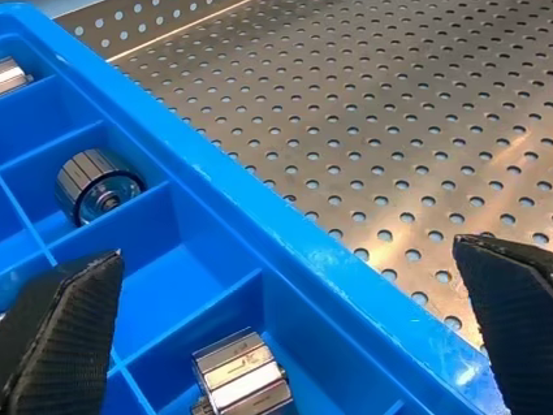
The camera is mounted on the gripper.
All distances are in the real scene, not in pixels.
> What's the distance between the point at x=249, y=13 and the point at x=64, y=16?
Approximately 6.1 in.
> the depth at the point at x=85, y=321?
Approximately 3.2 in.
> What depth would a depth sensor at the camera report for the point at x=397, y=350?
Approximately 4.9 in.
> Of the two, the point at x=249, y=13 and the point at x=53, y=389, which is closest to the camera?
The point at x=53, y=389.
> Along the viewing direction, how far away is the point at x=43, y=193?
Approximately 8.6 in.
> distance from camera to the point at x=474, y=78?
Approximately 12.9 in.
> How far into the scene is the point at x=64, y=16, counting from the camera?
Approximately 12.2 in.
